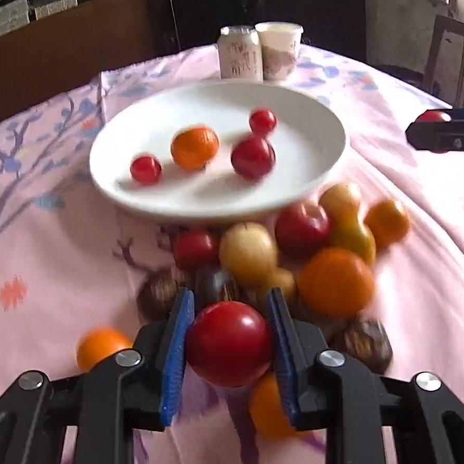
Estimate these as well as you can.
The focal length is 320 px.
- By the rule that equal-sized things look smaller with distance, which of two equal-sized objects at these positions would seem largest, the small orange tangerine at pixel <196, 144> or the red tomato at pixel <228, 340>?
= the red tomato
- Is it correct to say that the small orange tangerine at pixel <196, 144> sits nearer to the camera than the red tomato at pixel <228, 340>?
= no
